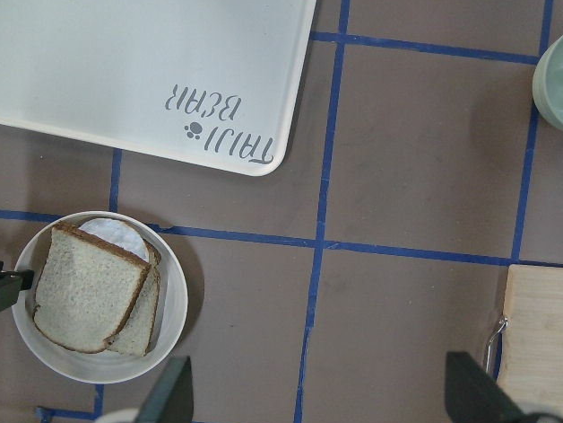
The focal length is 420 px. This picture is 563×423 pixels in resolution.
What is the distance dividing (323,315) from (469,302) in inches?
6.98

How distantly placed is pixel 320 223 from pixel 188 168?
167 mm

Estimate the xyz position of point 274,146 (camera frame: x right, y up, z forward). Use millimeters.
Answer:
(-8, 75, 482)

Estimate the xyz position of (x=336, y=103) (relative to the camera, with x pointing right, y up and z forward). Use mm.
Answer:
(64, 124, 482)

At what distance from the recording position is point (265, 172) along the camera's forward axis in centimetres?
47.9

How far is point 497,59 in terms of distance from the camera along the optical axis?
47.9 centimetres

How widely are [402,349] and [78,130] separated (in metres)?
0.461

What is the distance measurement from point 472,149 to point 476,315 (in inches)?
7.85

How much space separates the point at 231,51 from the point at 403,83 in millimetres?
201

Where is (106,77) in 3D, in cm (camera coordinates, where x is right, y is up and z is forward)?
(-19.9, 15.2, 47.6)

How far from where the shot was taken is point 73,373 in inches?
19.02

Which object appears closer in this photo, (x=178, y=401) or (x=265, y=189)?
(x=178, y=401)

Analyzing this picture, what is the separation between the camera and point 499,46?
0.478 metres

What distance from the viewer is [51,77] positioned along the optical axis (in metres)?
0.475

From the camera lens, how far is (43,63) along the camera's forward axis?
0.474 meters

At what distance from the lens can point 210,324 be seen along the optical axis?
50.3 cm

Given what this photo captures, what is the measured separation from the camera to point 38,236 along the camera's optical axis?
46.8 centimetres

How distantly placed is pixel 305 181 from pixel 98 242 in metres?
0.236

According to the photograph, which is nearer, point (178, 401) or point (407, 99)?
point (178, 401)

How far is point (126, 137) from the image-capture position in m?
0.481

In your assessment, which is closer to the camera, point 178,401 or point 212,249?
point 178,401
